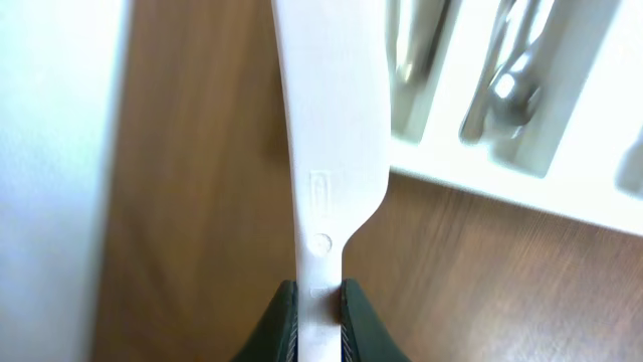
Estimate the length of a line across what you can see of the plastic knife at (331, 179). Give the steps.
Actual size ≈ 2.5 cm
Edges: (293, 181), (388, 177)
Size in pixels = √((388 − 293)² + (181 − 177)²) = 95 px
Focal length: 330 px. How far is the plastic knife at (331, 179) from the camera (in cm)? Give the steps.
Depth = focal length × actual size ÷ size in pixels = 330 × 2.5 ÷ 95 = 8.7 cm
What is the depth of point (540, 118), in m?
0.29
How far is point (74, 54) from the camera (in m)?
0.33
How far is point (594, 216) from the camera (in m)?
0.27
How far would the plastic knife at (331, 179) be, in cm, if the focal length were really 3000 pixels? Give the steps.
Depth = focal length × actual size ÷ size in pixels = 3000 × 2.5 ÷ 95 = 78.9 cm
